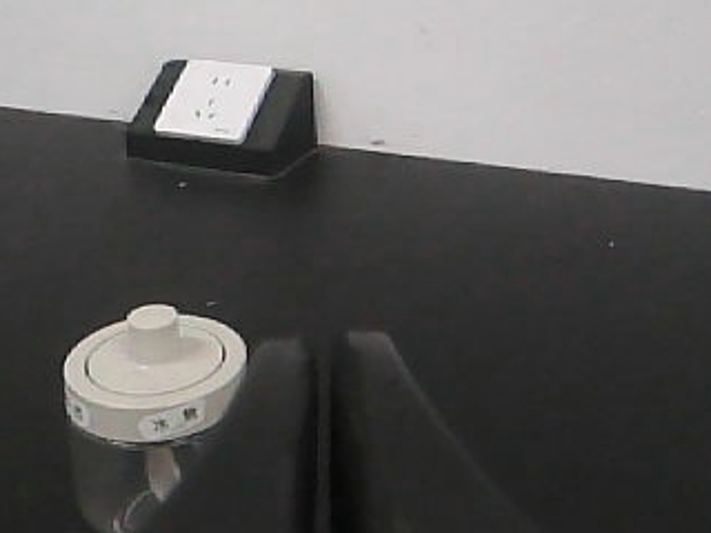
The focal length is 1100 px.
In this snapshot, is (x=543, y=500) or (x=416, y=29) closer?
(x=543, y=500)

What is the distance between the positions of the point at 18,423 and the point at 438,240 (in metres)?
0.325

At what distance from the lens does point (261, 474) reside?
0.090 m

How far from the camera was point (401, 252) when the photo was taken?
0.779 metres

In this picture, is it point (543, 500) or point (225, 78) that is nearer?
point (543, 500)

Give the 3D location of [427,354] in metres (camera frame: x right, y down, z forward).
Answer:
(0.042, 0.051, 0.656)

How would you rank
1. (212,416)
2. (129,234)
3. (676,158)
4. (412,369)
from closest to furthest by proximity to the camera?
(212,416) < (412,369) < (129,234) < (676,158)

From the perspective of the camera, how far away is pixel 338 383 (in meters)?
0.110

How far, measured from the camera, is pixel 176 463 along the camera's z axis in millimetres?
477

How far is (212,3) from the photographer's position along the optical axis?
972mm

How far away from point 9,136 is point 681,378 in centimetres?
66.8

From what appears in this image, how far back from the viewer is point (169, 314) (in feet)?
1.613

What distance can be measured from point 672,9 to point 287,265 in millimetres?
350

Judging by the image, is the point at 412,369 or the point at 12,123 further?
the point at 12,123

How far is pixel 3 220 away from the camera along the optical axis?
84.1cm

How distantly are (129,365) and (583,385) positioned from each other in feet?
0.870

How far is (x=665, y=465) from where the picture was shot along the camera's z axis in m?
0.563

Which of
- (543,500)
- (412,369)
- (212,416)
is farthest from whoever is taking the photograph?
(412,369)

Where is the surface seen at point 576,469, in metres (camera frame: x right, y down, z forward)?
(0.108, 0.099, 0.560)

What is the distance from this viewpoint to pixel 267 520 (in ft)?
0.275

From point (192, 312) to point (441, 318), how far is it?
15.8cm

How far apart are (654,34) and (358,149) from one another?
274mm

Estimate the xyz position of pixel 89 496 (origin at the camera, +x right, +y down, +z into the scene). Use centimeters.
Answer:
(-11.9, 10.3, 50.5)
